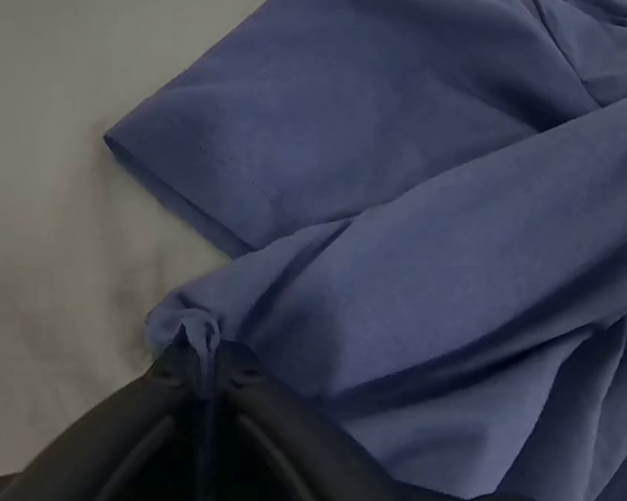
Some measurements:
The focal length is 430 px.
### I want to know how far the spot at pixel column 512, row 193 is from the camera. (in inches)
approx. 5.4 inches

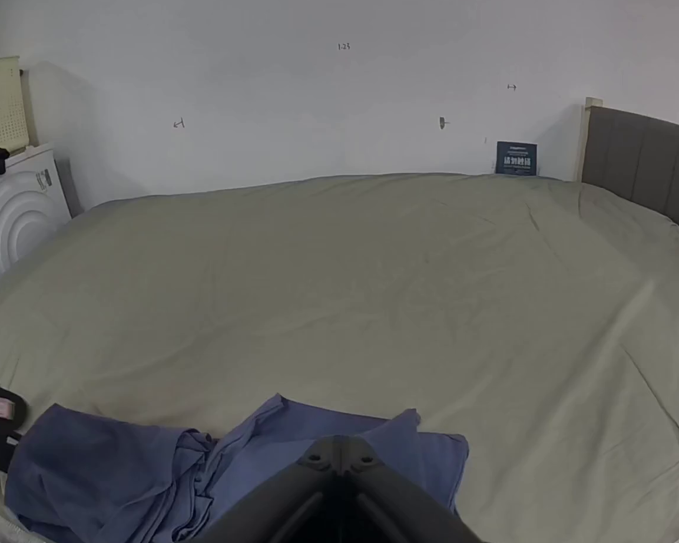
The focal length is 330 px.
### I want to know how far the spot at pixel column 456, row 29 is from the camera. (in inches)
approx. 36.8 inches

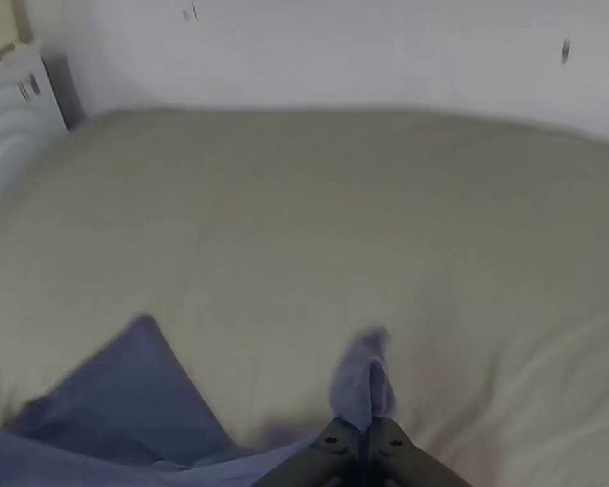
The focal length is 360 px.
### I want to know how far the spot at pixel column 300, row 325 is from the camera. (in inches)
approx. 15.3 inches

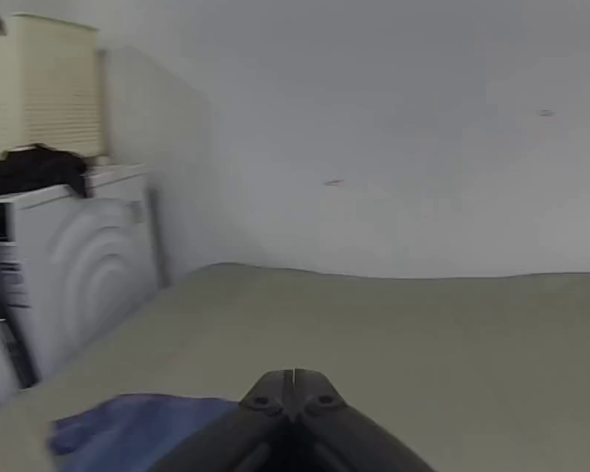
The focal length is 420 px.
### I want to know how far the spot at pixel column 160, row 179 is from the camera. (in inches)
approx. 55.4 inches

